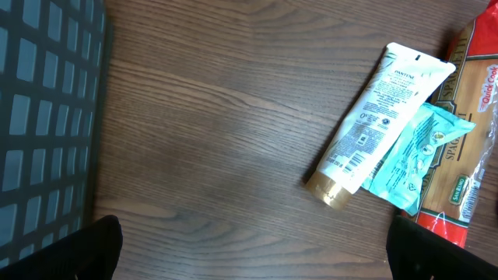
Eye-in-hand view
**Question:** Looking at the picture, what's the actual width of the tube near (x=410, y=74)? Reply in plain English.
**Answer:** The tube near (x=410, y=74): about 0.060 m.

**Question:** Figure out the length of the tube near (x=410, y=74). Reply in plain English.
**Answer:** Estimated 0.208 m.

